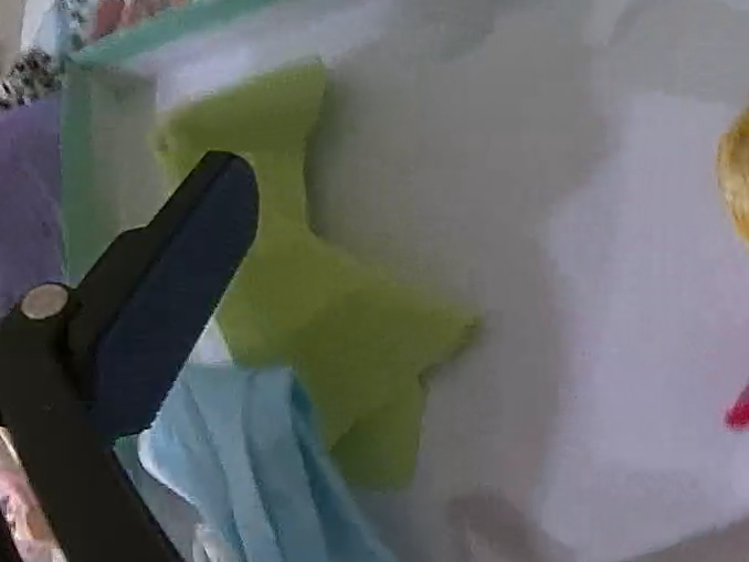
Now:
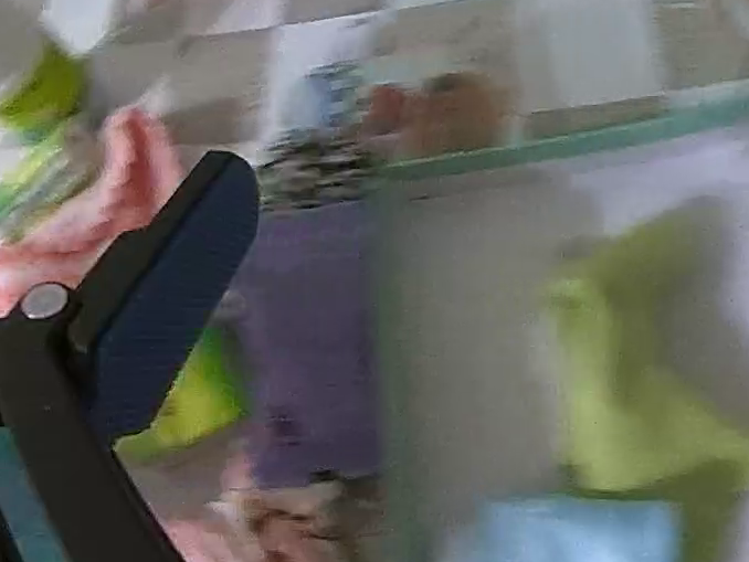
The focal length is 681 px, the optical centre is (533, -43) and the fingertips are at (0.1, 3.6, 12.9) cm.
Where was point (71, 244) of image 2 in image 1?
out of view
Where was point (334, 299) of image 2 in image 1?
[31, 185]
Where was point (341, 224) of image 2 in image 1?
[41, 119]
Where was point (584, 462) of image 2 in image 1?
[218, 323]
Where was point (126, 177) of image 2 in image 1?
out of view
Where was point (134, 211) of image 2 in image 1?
out of view
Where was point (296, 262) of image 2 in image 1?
[3, 155]
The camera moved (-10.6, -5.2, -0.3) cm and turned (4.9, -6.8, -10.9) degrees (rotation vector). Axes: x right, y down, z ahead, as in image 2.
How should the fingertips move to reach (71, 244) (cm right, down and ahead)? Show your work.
In image 1: out of view, so can't triangulate
Depth by eye: about 22.3 cm
Right of the camera: about -19.8 cm
Down from the camera: about 12.3 cm
Offset = (right, down, depth) - fingertips = (-19.8, 12.3, 22.3) - (0.1, 3.6, 12.9) = (-19.9, 8.7, 9.4) cm
Is that point where the fingertips would close? no
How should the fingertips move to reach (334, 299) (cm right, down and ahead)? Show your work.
In image 1: (31, 185)
Lens distortion: too large to triangulate
Depth by eye: about 20.5 cm
Right of the camera: about -6.8 cm
Down from the camera: about 11.7 cm
Offset = (right, down, depth) - fingertips = (-6.8, 11.7, 20.5) - (0.1, 3.6, 12.9) = (-6.9, 8.1, 7.6) cm
Is that point where the fingertips would close? no
